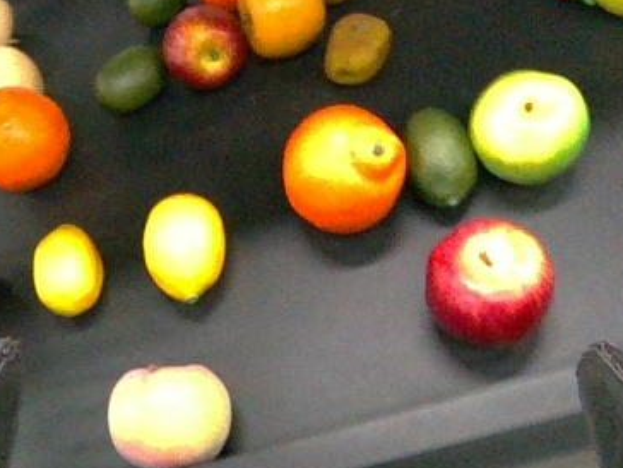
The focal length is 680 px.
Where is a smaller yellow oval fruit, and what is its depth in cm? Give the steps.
Position in the image: (67, 270)
Edge pixels: (48, 233), (87, 311)
Span in pixels = sqrt((87 - 48)^2 + (311 - 233)^2) = 87 px
Real span: about 7.5 cm
Depth = focal length * real span / span in pixels = 680 * 7.5 / 87 = 58.6 cm
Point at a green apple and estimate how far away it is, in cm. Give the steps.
Position in the image: (529, 126)
Edge pixels: (468, 128), (589, 128)
Span in pixels = 589 - 468 = 121 px
Real span: about 8.4 cm
Depth = focal length * real span / span in pixels = 680 * 8.4 / 121 = 47.2 cm
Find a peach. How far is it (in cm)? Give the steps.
Position in the image: (172, 414)
Edge pixels: (108, 419), (231, 419)
Span in pixels = 231 - 108 = 123 px
Real span: about 8.2 cm
Depth = focal length * real span / span in pixels = 680 * 8.2 / 123 = 45.3 cm
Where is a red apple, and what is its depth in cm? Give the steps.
Position in the image: (486, 276)
Edge pixels: (491, 218), (491, 345)
Span in pixels = 345 - 218 = 127 px
Real span: about 8.3 cm
Depth = focal length * real span / span in pixels = 680 * 8.3 / 127 = 44.4 cm
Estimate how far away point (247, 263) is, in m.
0.552
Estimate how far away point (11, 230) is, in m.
0.646
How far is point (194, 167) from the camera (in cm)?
62.4
